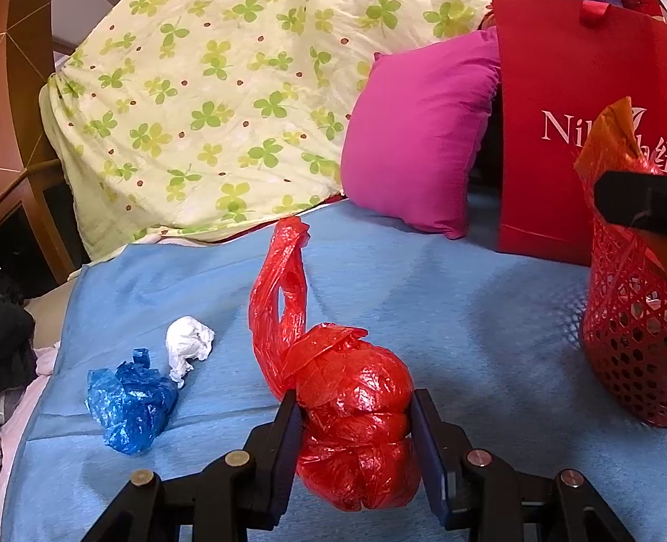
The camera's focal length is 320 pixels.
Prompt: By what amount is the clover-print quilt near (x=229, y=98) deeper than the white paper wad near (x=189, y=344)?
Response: 52.6 centimeters.

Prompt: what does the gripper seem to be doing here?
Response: It looks like it's picking up crumpled plastic bags and other litter from the bed, probably to put in the basket.

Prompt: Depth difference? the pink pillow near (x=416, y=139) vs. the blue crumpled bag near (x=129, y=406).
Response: 20.8 centimeters.

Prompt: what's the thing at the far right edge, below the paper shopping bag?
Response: It's a basket with holes in its sides, with an orange plastic liner sticking out of the top.

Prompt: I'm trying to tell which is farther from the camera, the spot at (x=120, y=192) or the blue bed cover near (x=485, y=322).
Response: The spot at (x=120, y=192).

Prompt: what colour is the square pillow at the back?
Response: bright pink / magenta

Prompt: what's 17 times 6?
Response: 17 times 6 is 102.

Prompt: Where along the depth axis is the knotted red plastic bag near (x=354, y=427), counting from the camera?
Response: 9.5 centimeters.

